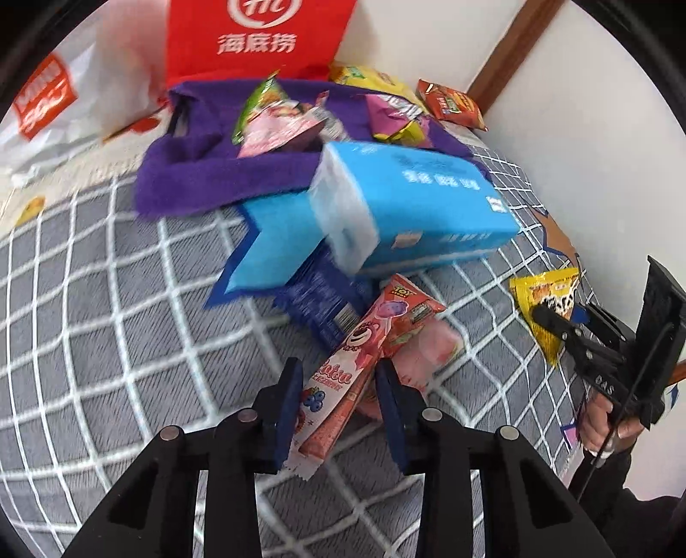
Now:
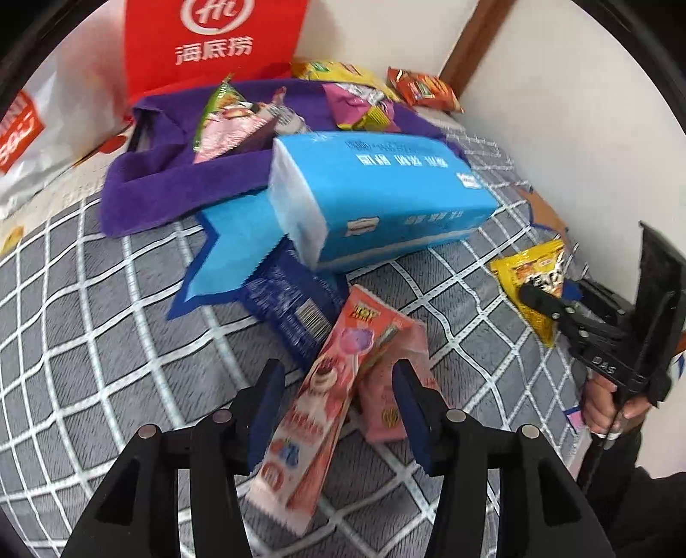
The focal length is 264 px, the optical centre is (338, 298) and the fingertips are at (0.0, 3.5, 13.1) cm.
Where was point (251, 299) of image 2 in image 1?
[293, 305]
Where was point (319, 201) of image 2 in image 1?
[373, 213]
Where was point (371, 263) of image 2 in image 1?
[403, 273]
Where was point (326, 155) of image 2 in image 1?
[378, 168]
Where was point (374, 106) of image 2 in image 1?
[412, 121]
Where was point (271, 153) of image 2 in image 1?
[319, 156]
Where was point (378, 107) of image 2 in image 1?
[415, 122]
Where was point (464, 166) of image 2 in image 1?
[493, 190]
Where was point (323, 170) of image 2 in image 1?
[375, 182]
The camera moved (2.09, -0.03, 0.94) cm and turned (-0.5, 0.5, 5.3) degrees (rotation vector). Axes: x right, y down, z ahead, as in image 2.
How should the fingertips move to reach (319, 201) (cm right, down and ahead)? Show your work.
In image 1: (373, 213)
Lens distortion: small
With the camera's turn undone = (373, 213) rotated by (0.5, -0.5, -5.3) degrees = (363, 208)
Shift in x = 363 - 319 = 44 px
Pixels from centre = 363 - 338 = 25 px
Depth = (focal length · move right - pixels from centre · move ahead) / shift = (264 · 2.09 - 25 · 0.94) / 44 = (551.76 - 23.5) / 44 = 528.26 / 44 = 12.0 cm
Right of the camera ≈ -0.9 cm
Down from the camera ≈ -4.6 cm
From the fingertips = (right, down, depth) - fingertips = (-0.9, -4.6, 12.0) - (0.0, 3.5, 13.1) = (-0.9, -8.1, -1.1) cm
Between the fingers? no
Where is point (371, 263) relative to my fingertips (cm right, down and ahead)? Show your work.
In image 1: (403, 273)
Lens distortion: small
With the camera's turn undone = (403, 273) rotated by (0.5, -0.5, -5.3) degrees = (398, 265)
Shift in x = 398 - 371 = 27 px
Pixels from centre = 398 - 338 = 60 px
Depth = (focal length · move right - pixels from centre · move ahead) / shift = (264 · 2.09 - 60 · 0.94) / 27 = (551.76 - 56.4) / 27 = 495.36 / 27 = 18.3 cm
Right of the camera = (x - centre x) · depth / focal length = (371 - 338) · 18.3 / 264 = 2.3 cm
Down from the camera = (y - centre y) · depth / focal length = (263 - 298) · 18.3 / 264 = -2.4 cm
From the fingertips = (right, down, depth) - fingertips = (2.3, -2.4, 18.3) - (0.0, 3.5, 13.1) = (2.3, -5.9, 5.2) cm
Between the fingers? no
